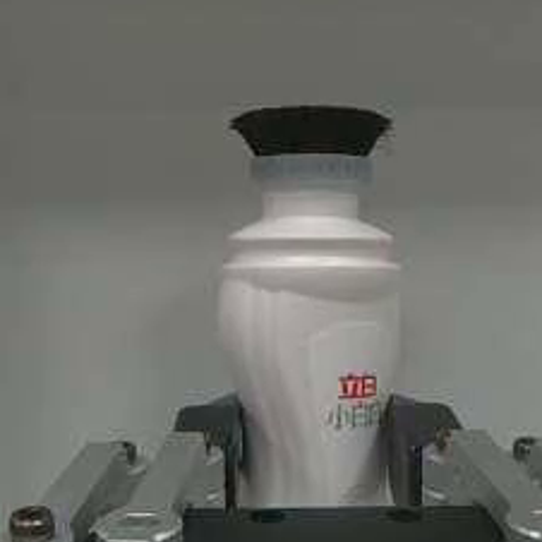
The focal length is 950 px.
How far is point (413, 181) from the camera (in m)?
0.273
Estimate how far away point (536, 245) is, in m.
0.276
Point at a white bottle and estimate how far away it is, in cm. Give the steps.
Position in the image: (310, 332)
Edge pixels: (219, 306), (399, 306)
Span in pixels = 399 - 219 = 180 px
Real span ~ 3.8 cm
Depth = focal length * real span / span in pixels = 950 * 3.8 / 180 = 20.1 cm
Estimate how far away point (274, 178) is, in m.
0.199
